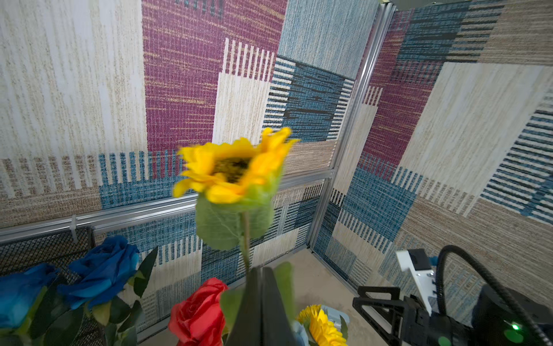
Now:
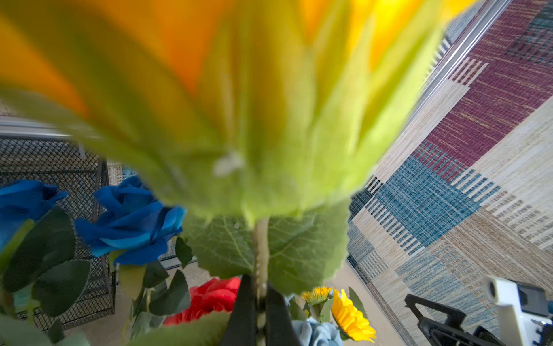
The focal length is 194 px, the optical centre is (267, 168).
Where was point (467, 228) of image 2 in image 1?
[414, 215]
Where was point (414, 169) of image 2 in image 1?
[362, 177]
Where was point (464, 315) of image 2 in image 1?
[399, 288]
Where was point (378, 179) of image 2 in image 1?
[340, 193]
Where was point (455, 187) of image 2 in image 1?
[395, 184]
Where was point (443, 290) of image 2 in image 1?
hidden
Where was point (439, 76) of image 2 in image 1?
[355, 102]
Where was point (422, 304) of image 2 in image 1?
[372, 291]
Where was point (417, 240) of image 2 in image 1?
[385, 238]
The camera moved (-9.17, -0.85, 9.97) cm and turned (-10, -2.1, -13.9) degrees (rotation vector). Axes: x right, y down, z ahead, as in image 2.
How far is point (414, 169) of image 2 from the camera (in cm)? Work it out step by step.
Same point in image 1: (362, 177)
Lens distortion: small
Without the rotation = (362, 177) rotated by (10, 2.1, 13.9) degrees = (370, 167)
Parallax in x = 370 - 414 = -44 px
Pixels from centre = 370 - 267 = 103 px
Depth = (focal length · move right - pixels from centre · move ahead) / parallax = (194 · (-9.17) - 103 · 9.97) / (-44) = (-1778.98 - 1026.91) / (-44) = -2805.89 / (-44) = 63.8 cm
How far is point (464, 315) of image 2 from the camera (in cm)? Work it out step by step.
Same point in image 1: (399, 288)
Lens distortion: small, but non-square pixels can throw off triangulation
Estimated depth ≈ 30.6 cm
